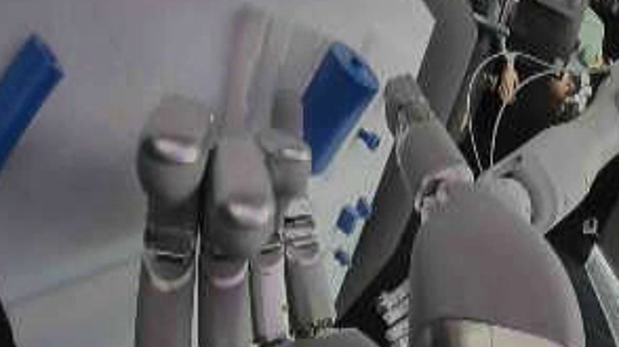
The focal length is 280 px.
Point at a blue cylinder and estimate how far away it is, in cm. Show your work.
Pixel: (344, 85)
Endpoints: (306, 93), (355, 125)
Size in the image = sqrt((355 - 306)^2 + (125 - 93)^2) = 59 px
True size ≈ 3.3 cm
Depth = focal length * true size / size in the image = 280 * 3.3 / 59 = 15.7 cm
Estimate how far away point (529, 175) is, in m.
0.34
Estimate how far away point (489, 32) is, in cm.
109.3
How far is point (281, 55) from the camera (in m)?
0.15
